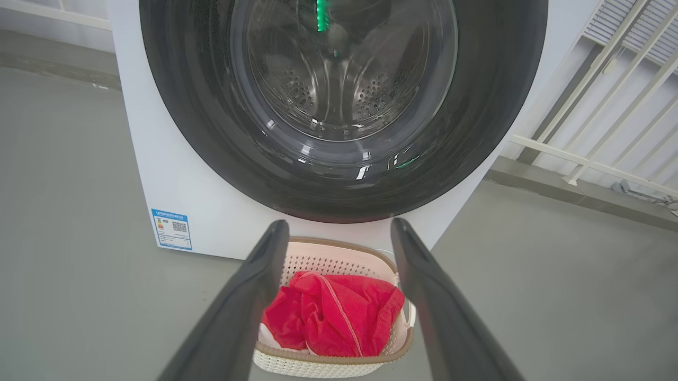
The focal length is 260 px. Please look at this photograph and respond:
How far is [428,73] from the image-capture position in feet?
1.267

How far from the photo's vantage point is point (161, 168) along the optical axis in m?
0.449

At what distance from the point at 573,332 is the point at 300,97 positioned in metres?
1.076

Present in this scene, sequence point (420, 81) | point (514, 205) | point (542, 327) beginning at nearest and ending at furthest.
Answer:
point (420, 81) → point (542, 327) → point (514, 205)

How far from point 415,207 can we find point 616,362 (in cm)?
92.7

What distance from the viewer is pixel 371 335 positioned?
0.470 m

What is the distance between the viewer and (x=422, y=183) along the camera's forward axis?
0.446 meters

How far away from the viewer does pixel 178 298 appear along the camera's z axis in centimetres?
50.1

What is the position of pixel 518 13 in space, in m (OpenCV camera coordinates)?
(0.215, -0.227, 0.293)

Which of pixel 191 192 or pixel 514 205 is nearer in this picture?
pixel 191 192

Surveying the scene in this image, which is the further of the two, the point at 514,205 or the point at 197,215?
the point at 514,205

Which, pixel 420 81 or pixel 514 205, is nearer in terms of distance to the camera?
pixel 420 81

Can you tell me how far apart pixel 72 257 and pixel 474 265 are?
1096 mm

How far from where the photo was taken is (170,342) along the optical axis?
0.441m

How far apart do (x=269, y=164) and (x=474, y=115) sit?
0.339 m

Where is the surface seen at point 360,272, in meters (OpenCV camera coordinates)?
(0.048, 0.165, 0.595)

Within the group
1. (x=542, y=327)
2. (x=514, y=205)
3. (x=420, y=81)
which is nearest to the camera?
(x=420, y=81)

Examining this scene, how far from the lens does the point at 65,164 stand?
640 mm

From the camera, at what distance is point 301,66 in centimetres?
38.7

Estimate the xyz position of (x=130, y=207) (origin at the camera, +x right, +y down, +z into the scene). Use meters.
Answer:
(-0.524, 0.015, 0.617)

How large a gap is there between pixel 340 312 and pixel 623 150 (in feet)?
6.456

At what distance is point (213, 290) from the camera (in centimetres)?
53.4

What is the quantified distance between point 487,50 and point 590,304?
113.8 centimetres
